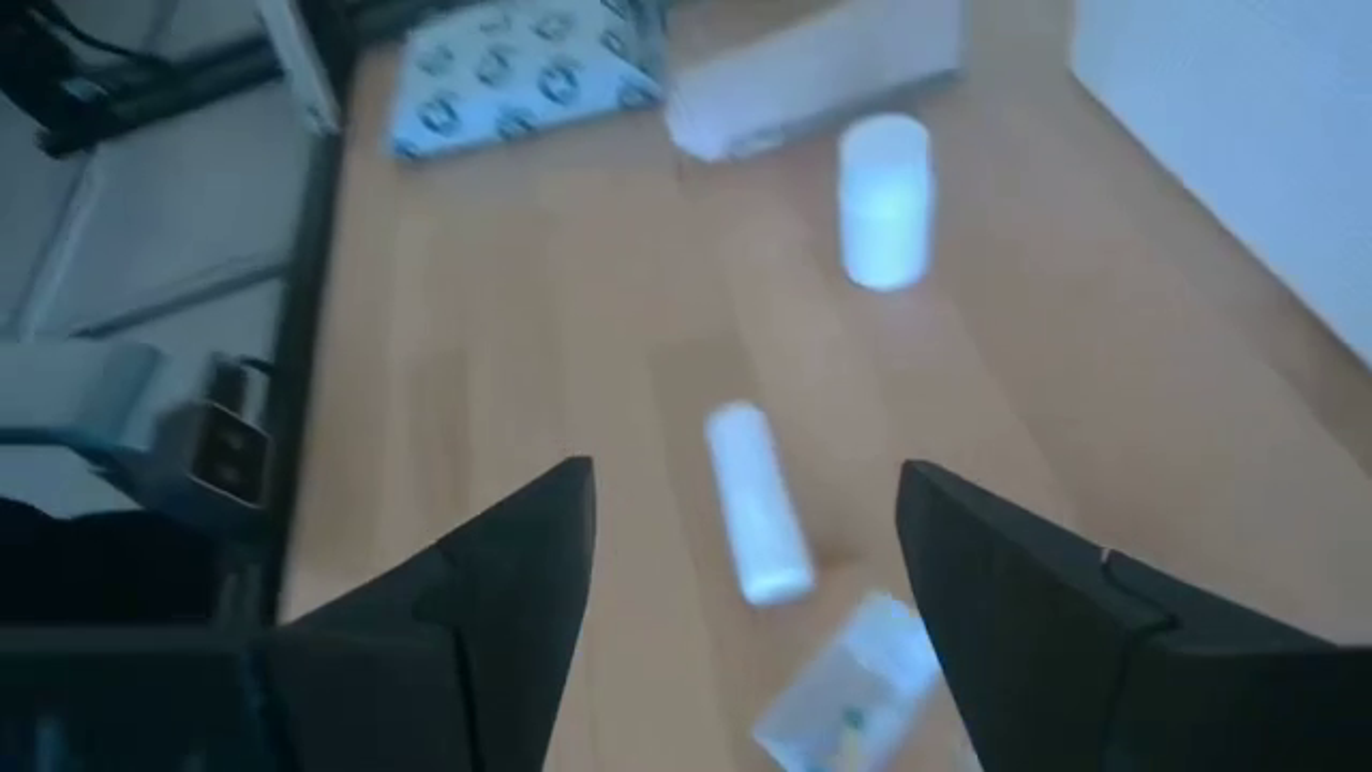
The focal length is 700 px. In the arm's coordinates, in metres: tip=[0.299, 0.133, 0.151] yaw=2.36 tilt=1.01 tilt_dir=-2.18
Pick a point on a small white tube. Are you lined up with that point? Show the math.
Small white tube: pixel (774, 567)
Spot straight below the gripper: (839, 698)
Error right in the picture: about -0.017 m
Error up in the picture: about 0.045 m
Picture right, in the arm's axes = (cos(yaw), sin(yaw)) = (cos(2.36), sin(2.36)) = (-0.710, 0.704)
Picture up, in the arm's axes = (-sin(yaw), cos(yaw)) = (-0.704, -0.710)
Move = error right * picture right + error up * picture up = -0.017 * (-0.710, 0.704) + 0.045 * (-0.704, -0.710) = (-0.020, -0.044) m
Goal = tip + move = (0.299, 0.133) + (-0.020, -0.044) = (0.279, 0.089) m
Distance to move = sqrt((-0.020)^2 + (-0.044)^2) = 0.048 m
Lined up (within 0.02 m)? 0.048 >= 0.02, so no
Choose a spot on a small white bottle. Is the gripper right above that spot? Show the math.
Small white bottle: pixel (884, 146)
Spot straight below the gripper: (839, 698)
Error right in the picture: about 0.047 m
Error up in the picture: about 0.192 m
Picture right, in the arm's axes = (cos(yaw), sin(yaw)) = (cos(2.36), sin(2.36)) = (-0.710, 0.704)
Picture up, in the arm's axes = (-sin(yaw), cos(yaw)) = (-0.704, -0.710)
Move = error right * picture right + error up * picture up = 0.047 * (-0.710, 0.704) + 0.192 * (-0.704, -0.710) = (-0.169, -0.103) m
Goal = tip + move = (0.299, 0.133) + (-0.169, -0.103) = (0.130, 0.030) m
Distance to move = sqrt((-0.169)^2 + (-0.103)^2) = 0.198 m
Lined up (within 0.02 m)? 0.198 >= 0.02, so no
